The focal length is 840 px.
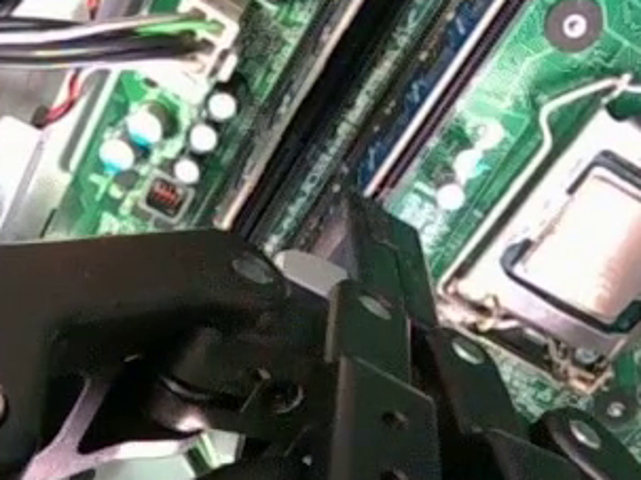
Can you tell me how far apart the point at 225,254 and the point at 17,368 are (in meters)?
0.044

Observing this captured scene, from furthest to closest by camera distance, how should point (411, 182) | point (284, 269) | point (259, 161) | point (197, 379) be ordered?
point (411, 182)
point (259, 161)
point (284, 269)
point (197, 379)

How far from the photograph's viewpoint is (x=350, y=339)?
4.51 inches

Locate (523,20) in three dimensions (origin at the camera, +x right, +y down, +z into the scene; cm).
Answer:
(4.3, -4.6, 18.2)

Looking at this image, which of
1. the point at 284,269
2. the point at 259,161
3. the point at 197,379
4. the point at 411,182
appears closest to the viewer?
the point at 197,379

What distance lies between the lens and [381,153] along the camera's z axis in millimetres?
191

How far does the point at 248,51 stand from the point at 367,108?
2.9cm

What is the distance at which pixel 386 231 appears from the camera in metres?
0.161

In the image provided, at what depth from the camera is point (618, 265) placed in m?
0.202

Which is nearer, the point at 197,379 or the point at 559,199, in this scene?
the point at 197,379

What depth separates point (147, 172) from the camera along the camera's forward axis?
202 mm

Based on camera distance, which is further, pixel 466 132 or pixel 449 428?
pixel 466 132

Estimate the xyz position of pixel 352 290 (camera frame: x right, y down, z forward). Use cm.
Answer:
(0.5, 0.8, 12.9)

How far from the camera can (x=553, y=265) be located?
203 millimetres

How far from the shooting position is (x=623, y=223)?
0.644 ft

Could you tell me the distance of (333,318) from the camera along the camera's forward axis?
4.72 inches

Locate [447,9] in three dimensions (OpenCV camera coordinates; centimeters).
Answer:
(2.6, -4.8, 17.9)

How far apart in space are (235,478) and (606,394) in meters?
0.167

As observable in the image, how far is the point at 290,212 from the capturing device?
0.200m

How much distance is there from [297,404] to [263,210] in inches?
3.65

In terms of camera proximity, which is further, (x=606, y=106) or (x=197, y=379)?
(x=606, y=106)

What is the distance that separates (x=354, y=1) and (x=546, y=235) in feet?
0.240

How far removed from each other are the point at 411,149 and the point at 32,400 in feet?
0.426
